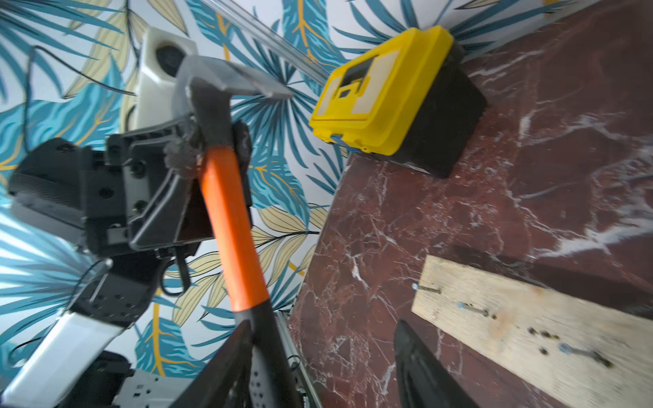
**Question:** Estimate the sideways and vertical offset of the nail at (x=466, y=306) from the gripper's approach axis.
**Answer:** 0.167 meters right; 0.133 meters down

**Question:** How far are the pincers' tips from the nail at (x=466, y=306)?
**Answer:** 0.247 meters

